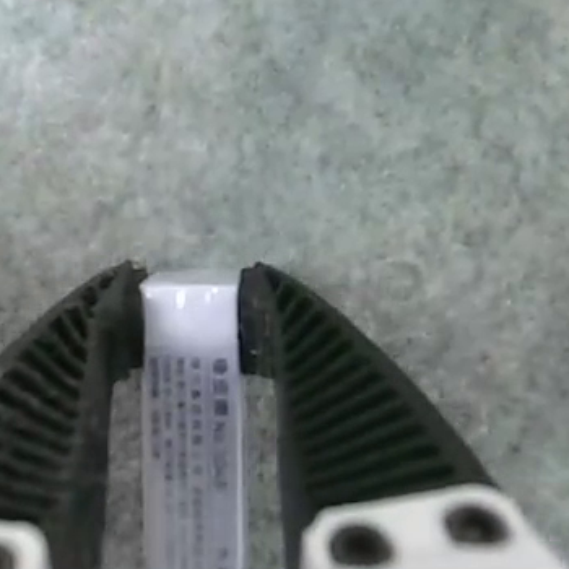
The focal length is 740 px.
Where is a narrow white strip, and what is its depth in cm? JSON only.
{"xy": [194, 431], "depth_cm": 11.7}
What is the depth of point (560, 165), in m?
0.12
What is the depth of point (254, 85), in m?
0.12
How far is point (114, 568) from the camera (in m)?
0.13
